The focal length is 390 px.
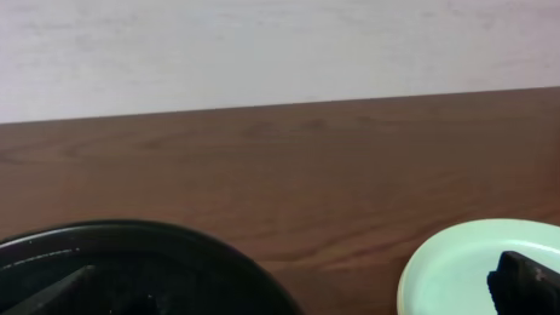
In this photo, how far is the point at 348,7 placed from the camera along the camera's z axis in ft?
1.823

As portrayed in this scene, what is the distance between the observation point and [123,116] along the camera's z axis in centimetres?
60.2

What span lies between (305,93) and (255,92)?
0.256 ft

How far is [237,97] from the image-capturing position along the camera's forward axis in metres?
0.606

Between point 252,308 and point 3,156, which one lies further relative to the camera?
point 3,156

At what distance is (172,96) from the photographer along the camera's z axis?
59.3cm

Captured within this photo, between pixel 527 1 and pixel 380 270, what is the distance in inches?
20.22

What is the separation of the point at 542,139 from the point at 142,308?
516 mm

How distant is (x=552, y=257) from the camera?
310 millimetres

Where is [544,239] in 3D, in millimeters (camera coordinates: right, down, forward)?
(218, 67, 316)

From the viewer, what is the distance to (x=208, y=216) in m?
0.392

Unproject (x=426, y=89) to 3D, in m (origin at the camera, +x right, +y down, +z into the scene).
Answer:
(0.241, -0.113, 0.637)

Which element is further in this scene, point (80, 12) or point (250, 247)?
point (80, 12)

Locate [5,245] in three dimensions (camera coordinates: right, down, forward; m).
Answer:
(-0.226, 0.072, 0.328)

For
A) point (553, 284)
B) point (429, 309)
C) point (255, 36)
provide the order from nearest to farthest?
point (553, 284)
point (429, 309)
point (255, 36)

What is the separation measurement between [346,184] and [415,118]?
20.7 cm

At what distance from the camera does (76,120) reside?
59.2 cm

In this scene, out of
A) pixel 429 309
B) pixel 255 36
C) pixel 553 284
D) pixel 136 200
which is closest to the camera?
pixel 553 284

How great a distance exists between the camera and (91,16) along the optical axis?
0.523 meters

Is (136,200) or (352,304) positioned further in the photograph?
(136,200)

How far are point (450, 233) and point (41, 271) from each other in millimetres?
337

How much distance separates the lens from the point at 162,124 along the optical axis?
1.892 ft

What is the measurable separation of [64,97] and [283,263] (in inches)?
17.14
